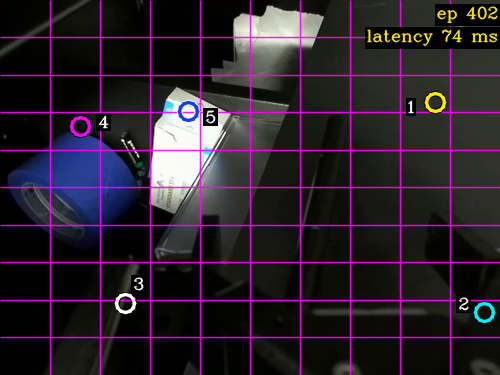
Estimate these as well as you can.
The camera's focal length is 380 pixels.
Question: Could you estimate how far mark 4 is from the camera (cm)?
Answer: 42.8

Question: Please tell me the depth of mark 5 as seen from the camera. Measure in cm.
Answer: 33.9

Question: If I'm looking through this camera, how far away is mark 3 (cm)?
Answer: 9.8

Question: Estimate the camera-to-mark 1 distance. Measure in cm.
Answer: 26.7

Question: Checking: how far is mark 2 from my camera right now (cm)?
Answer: 8.6

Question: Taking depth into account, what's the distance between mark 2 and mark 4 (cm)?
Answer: 43.0

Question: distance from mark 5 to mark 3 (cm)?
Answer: 26.2

